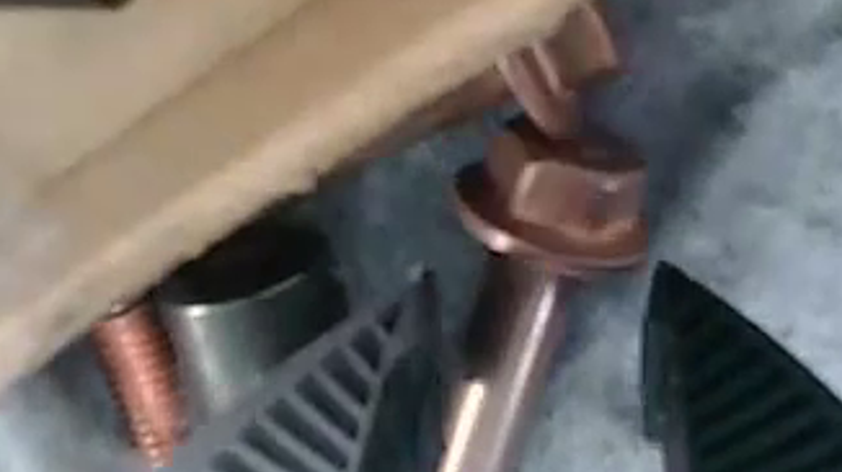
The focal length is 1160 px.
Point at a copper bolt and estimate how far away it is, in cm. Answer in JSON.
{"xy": [484, 426], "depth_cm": 12.7}
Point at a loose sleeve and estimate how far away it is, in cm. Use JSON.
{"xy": [244, 303], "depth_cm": 12.3}
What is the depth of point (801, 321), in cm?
14.1
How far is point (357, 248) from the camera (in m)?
0.14
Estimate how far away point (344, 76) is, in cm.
10.6
